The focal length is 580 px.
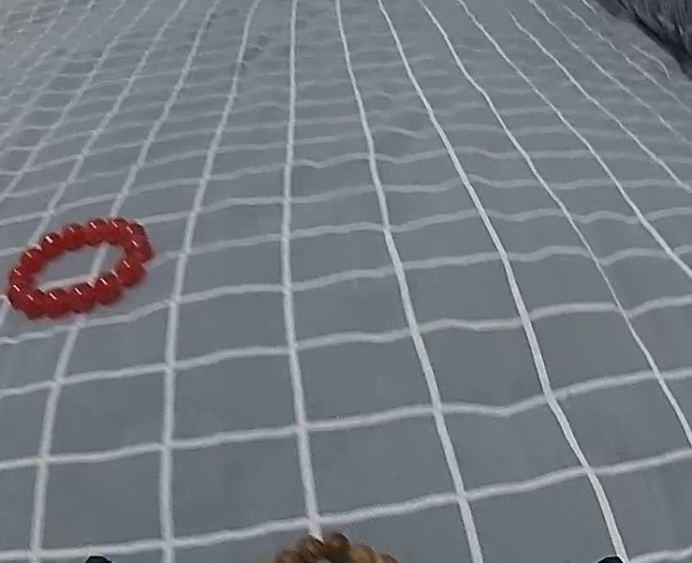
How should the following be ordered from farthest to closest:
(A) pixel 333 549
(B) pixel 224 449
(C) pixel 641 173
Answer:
(C) pixel 641 173, (B) pixel 224 449, (A) pixel 333 549

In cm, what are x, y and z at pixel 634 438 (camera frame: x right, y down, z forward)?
(10.7, 5.4, 18.9)

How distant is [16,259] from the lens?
0.285 meters

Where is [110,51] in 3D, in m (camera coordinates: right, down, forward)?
(-0.248, -0.259, 0.555)

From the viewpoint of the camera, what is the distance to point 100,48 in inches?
22.39

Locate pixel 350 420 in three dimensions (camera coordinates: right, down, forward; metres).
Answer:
(0.002, 0.049, 0.199)

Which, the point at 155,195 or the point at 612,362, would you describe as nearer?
the point at 612,362

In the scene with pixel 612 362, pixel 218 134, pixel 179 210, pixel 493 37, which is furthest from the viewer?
pixel 493 37

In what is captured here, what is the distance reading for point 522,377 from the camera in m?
0.212

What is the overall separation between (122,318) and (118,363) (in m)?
0.027

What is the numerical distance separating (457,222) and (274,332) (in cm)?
11.1

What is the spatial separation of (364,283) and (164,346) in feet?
0.291

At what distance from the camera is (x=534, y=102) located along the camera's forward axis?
0.421 metres

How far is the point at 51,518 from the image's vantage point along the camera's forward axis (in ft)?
0.554

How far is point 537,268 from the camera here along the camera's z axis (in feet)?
0.839

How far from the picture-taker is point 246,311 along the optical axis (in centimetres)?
24.1

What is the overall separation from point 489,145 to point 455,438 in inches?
8.85

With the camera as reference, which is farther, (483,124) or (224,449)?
(483,124)

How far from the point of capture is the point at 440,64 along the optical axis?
19.06 inches

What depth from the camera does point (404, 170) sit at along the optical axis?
329 millimetres

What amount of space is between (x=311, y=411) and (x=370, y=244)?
9.8 cm

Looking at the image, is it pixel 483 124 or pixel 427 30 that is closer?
pixel 483 124

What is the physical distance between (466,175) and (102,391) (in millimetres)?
224
